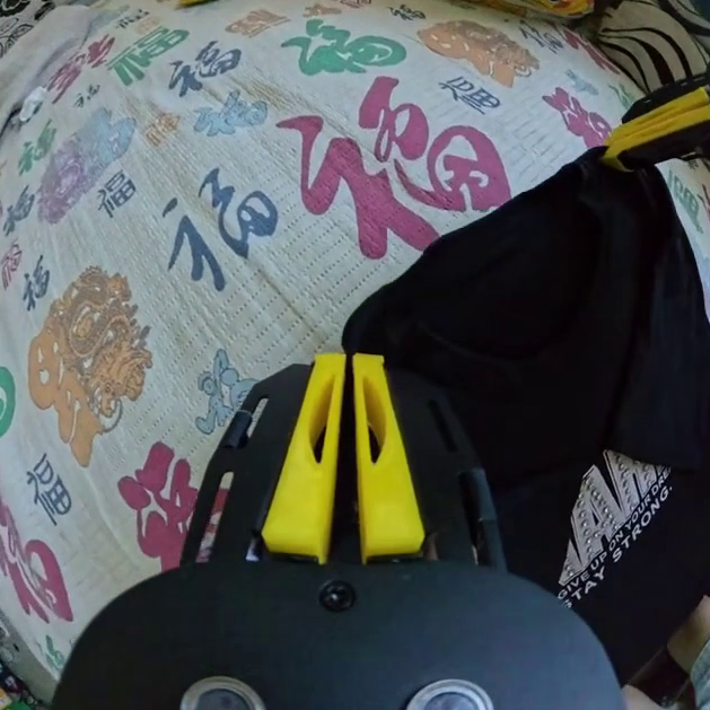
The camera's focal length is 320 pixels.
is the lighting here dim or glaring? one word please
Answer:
dim
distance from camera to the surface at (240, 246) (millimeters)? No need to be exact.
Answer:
271 millimeters.
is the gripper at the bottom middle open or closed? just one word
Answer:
closed
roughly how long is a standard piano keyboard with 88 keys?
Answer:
it's about 1.2 meters, or around 4 feet, long.
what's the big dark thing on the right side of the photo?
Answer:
it's a black piece of clothing with white lettering, like a t-shirt.
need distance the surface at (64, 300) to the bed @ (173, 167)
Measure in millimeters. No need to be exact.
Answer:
200 millimeters.
